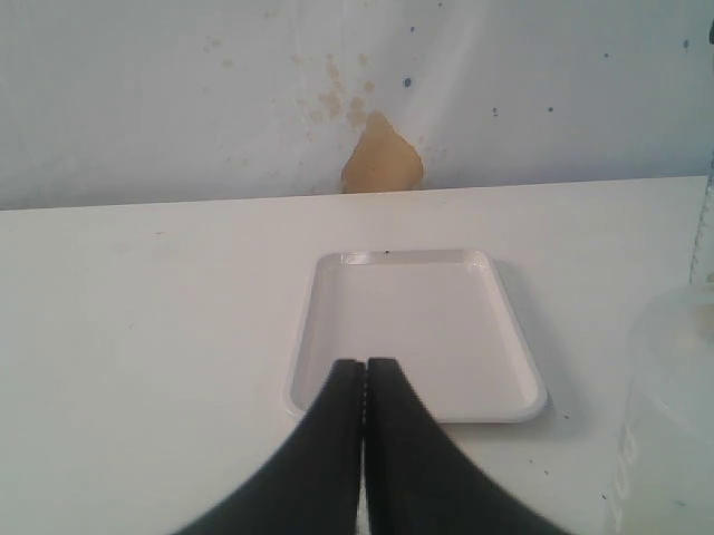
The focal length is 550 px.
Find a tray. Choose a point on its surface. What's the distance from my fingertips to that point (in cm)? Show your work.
Where the fingertips would meet: at (362, 389), depth ≈ 12.0 cm
Tray: at (427, 309), depth ≈ 47.9 cm
Ahead = object depth - fingertip depth = 47.9 - 12.0 = 35.9 cm
Right of the fingertips ≈ 6.2 cm
Down from the fingertips ≈ 2.6 cm
Distance = sqrt(ahead^2 + right^2 + down^2) = sqrt(35.9^2 + 6.2^2 + 2.6^2) = 36.5 cm
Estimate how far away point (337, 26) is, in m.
0.647
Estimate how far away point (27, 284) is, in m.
0.554
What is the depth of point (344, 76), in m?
0.675
